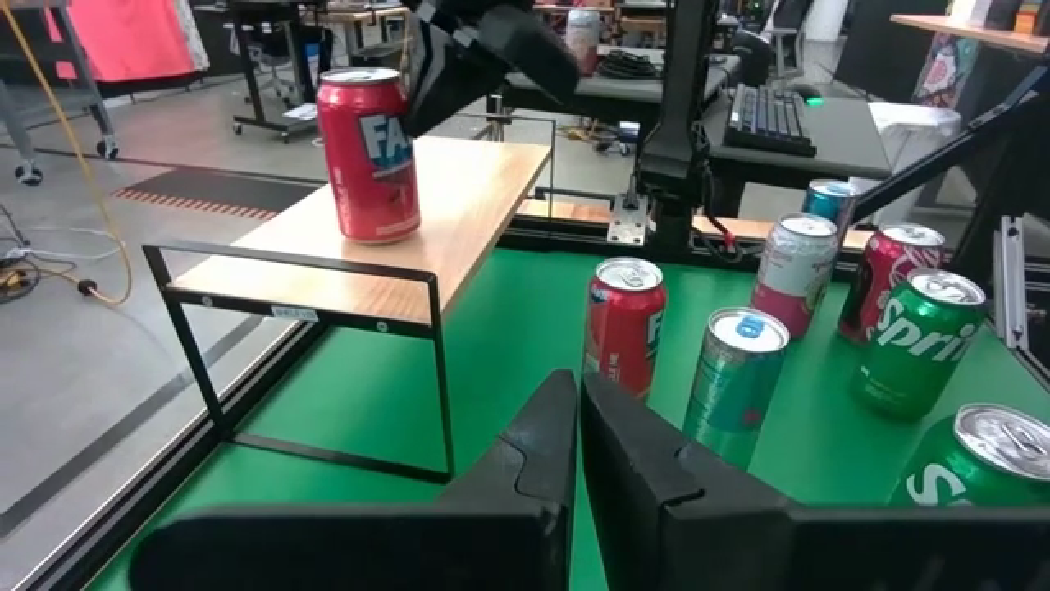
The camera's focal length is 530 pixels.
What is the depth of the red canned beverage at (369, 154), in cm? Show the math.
Physical size ≈ 6.3 cm
Edge pixels: (325, 163), (412, 147)
Apparent size = √((412 − 325)² + (163 − 147)²) = 88 px
Depth = focal length × physical size ÷ apparent size = 530 × 6.3 ÷ 88 = 37.9 cm
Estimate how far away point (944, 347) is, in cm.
42.0
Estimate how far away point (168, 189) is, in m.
3.234
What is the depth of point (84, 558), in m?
0.336
